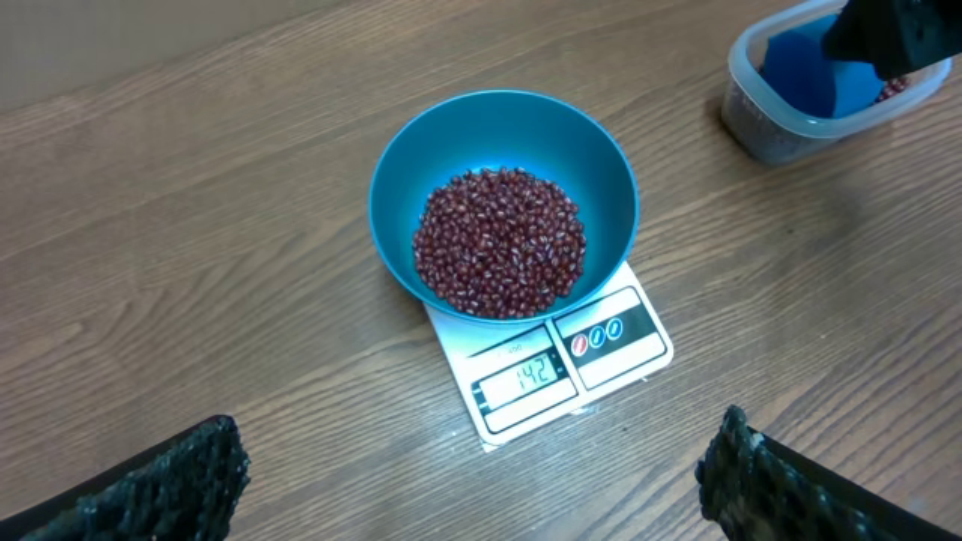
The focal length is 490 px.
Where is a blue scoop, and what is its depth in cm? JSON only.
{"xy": [827, 87], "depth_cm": 36.0}
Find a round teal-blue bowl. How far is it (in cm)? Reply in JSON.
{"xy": [492, 128], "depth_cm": 35.7}
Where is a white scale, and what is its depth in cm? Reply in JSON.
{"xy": [535, 368], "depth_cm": 34.4}
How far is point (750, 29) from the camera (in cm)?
39.7
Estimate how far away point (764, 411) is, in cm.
34.7
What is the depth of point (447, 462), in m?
0.337
